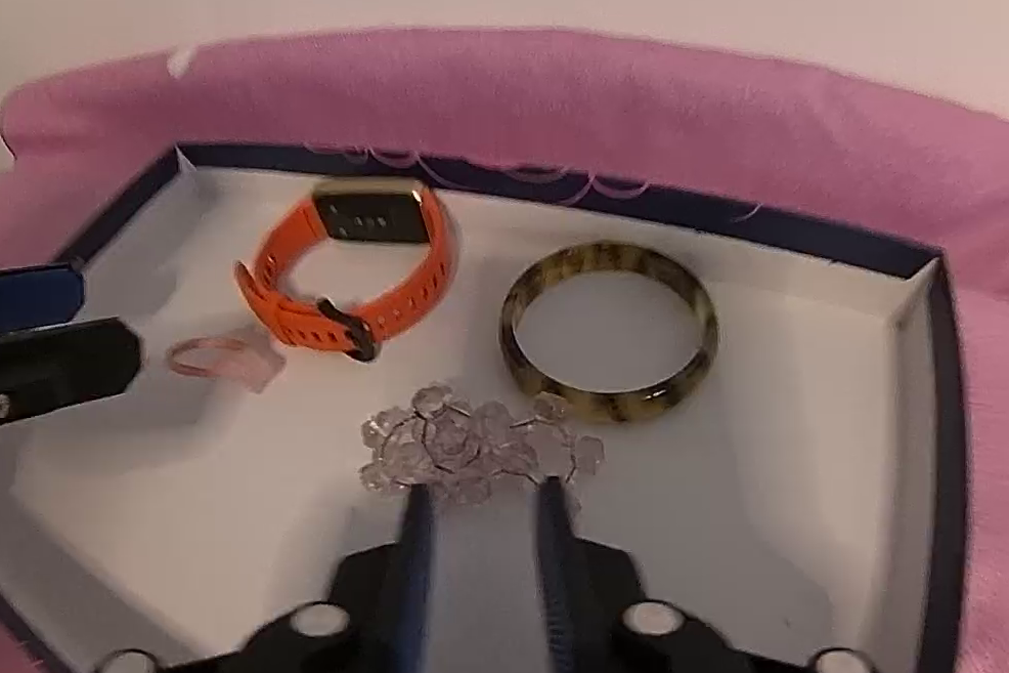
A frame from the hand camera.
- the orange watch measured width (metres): 0.07
